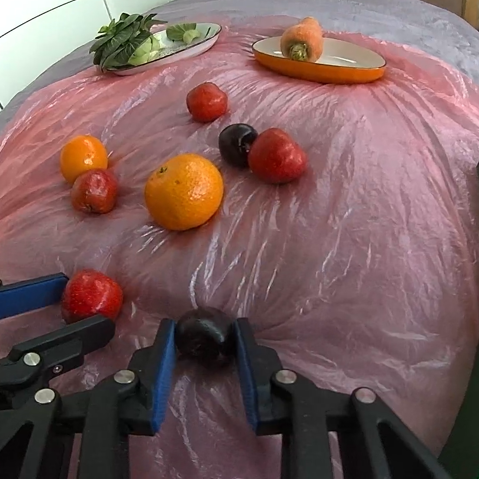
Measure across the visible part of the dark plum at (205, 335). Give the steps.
True size ≈ 2.4 cm
Edge pixels: (205, 308), (205, 365)
Size in pixels = 365 − 308 = 57 px
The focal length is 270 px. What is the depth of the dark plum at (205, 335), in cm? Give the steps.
Depth = focal length × true size / size in pixels = 270 × 2.4 / 57 = 11.4 cm
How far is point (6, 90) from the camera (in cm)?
62.8
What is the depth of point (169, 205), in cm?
13.4
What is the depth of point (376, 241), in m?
0.112
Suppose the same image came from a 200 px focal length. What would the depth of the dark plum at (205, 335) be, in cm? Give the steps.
Depth = focal length × true size / size in pixels = 200 × 2.4 / 57 = 8.4 cm
